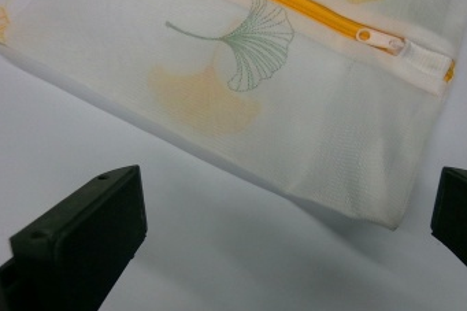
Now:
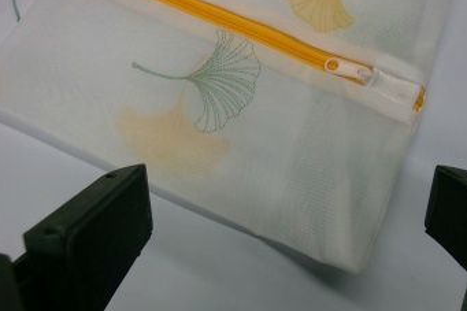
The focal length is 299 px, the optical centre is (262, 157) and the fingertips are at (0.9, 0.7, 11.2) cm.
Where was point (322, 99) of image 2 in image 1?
[353, 66]
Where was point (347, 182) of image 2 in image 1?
[379, 144]
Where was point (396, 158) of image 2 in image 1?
[426, 124]
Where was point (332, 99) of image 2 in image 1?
[363, 67]
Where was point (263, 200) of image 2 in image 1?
[295, 159]
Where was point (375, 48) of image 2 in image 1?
[407, 20]
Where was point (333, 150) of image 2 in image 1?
[364, 115]
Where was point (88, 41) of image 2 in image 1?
out of view
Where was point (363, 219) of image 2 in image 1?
[395, 179]
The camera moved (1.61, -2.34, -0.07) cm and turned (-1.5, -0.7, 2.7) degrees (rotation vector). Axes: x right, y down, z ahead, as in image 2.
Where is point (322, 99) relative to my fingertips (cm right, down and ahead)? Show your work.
Match in image 1: (353, 66)
Lens distortion: small
With the camera's turn undone = (353, 66) rotated by (1.5, 0.7, -2.7) degrees = (353, 53)
Disparity in y = 53 - 99 = -46 px
Pixels from centre = 53 - 157 = -104 px
Depth = (focal length · move down - pixels from centre · move ahead) / disparity = (299 · (-2.34) - (-104) · (-0.07)) / (-46) = (-699.66 - 7.28) / (-46) = -706.94 / (-46) = 15.4 cm
Right of the camera = (x - centre x) · depth / focal length = (322 - 262) · 15.4 / 299 = 3.1 cm
Down from the camera = (y - centre y) · depth / focal length = (99 - 157) · 15.4 / 299 = -3.0 cm
Offset = (right, down, depth) - fingertips = (3.1, -3.0, 15.4) - (0.9, 0.7, 11.2) = (2.2, -3.7, 4.2) cm
Between the fingers? no
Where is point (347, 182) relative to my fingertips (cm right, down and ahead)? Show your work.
Match in image 1: (379, 144)
Lens distortion: small
With the camera's turn undone = (379, 144) rotated by (1.5, 0.7, -2.7) degrees = (383, 130)
Disparity in y = 130 - 182 = -52 px
Pixels from centre = 130 - 157 = -27 px
Depth = (focal length · move down - pixels from centre · move ahead) / disparity = (299 · (-2.34) - (-27) · (-0.07)) / (-52) = (-699.66 - 1.89) / (-52) = -701.55 / (-52) = 13.5 cm
Right of the camera = (x - centre x) · depth / focal length = (347 - 262) · 13.5 / 299 = 3.8 cm
Down from the camera = (y - centre y) · depth / focal length = (182 - 157) · 13.5 / 299 = 1.1 cm
Offset = (right, down, depth) - fingertips = (3.8, 1.1, 13.5) - (0.9, 0.7, 11.2) = (2.9, 0.4, 2.3) cm
Between the fingers? no
